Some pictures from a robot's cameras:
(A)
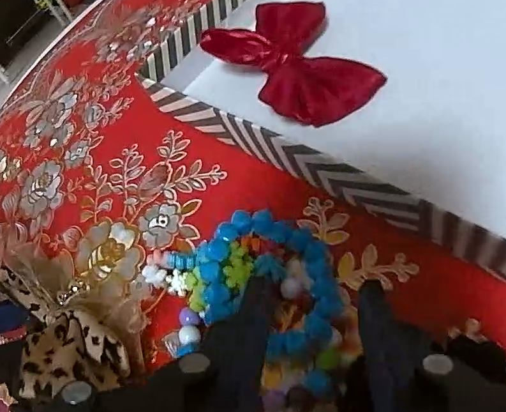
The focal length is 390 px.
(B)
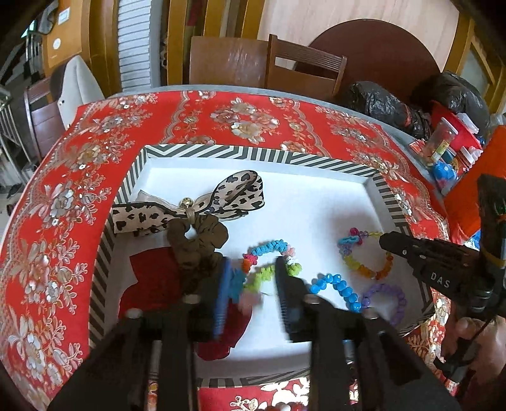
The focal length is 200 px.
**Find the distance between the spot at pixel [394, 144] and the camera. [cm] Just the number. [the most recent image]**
43

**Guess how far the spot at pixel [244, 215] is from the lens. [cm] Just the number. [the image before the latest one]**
17

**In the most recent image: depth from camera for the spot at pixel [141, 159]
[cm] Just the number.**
19

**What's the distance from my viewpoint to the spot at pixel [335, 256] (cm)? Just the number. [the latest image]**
19

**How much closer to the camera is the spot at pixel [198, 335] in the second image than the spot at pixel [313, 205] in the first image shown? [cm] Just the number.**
12

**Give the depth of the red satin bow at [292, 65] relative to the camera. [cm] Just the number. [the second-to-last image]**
20

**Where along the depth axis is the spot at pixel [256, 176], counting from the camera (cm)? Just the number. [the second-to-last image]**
20

